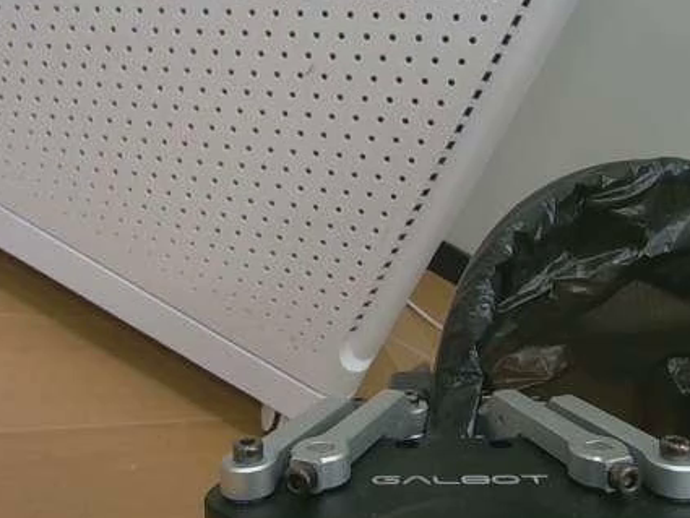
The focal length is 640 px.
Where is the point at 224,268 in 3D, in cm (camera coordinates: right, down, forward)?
(-10.0, 0.8, 55.4)

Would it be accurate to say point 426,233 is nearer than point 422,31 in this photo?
No

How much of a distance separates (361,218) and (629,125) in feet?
1.888

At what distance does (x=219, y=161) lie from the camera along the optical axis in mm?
520

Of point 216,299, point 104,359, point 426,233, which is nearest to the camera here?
point 426,233

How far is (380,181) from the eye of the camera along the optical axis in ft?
1.573

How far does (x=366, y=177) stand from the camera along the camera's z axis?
18.98 inches

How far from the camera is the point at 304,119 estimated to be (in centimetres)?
48.2

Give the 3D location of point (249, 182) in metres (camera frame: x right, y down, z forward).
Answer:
(-0.075, -0.061, 0.517)

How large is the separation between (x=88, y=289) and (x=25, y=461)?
155 mm

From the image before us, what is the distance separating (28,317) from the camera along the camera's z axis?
2.145 feet

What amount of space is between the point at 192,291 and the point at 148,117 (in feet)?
0.497

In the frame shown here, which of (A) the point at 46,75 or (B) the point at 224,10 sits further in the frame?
(A) the point at 46,75

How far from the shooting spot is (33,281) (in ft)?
2.284

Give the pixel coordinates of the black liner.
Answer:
[648,278]

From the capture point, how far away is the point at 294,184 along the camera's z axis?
50.4cm

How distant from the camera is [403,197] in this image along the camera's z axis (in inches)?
18.82

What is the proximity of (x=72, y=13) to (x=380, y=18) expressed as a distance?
0.254 meters
